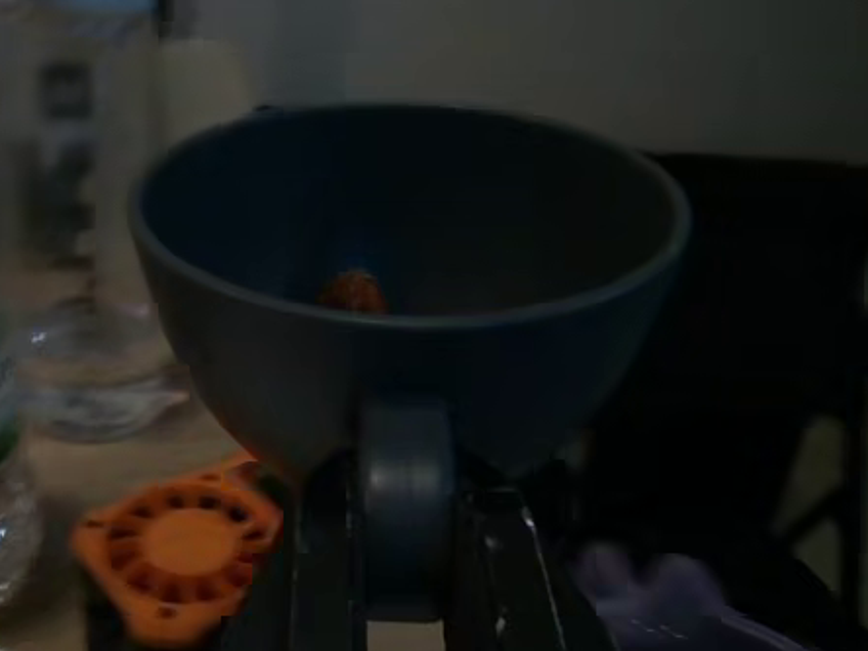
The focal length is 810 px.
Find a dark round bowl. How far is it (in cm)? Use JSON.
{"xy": [522, 241], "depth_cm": 17.9}
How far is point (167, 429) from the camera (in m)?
0.433
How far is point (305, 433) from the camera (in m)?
0.119
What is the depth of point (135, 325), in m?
0.414
